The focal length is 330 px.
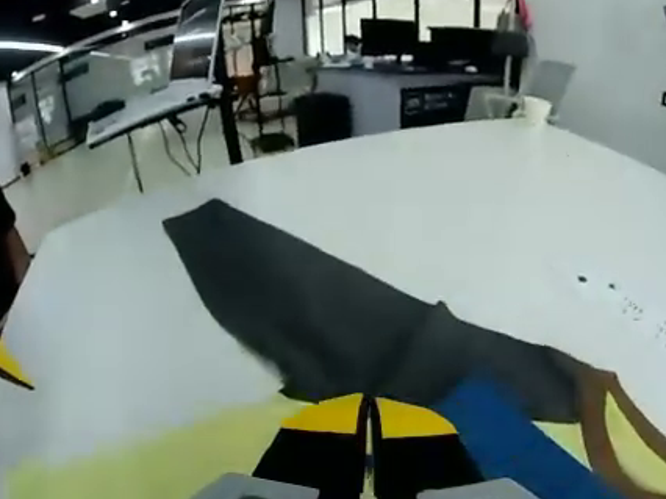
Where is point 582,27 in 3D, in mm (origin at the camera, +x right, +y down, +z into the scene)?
(1633, -1513, 1362)

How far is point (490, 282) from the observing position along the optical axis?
0.254m

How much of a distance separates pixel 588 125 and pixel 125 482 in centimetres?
263.6

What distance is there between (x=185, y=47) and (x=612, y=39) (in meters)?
2.408

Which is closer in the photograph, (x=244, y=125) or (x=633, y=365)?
(x=633, y=365)

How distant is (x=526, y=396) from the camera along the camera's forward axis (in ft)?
0.521

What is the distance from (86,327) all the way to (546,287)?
41.5 cm

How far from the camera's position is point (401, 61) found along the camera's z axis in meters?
2.362

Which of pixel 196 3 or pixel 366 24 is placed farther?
pixel 366 24

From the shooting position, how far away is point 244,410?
0.583 ft

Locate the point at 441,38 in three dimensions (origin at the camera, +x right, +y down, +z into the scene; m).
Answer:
(1.155, -2.354, 2.990)

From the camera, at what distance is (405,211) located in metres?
0.361

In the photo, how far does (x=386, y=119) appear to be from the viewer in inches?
81.29

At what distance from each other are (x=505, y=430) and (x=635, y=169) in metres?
0.688

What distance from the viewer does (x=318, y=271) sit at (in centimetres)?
27.8

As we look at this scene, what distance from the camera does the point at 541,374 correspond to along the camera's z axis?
168 mm

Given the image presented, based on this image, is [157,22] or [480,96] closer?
[480,96]

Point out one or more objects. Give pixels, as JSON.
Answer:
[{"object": "brown curved band", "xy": [641, 455]}]
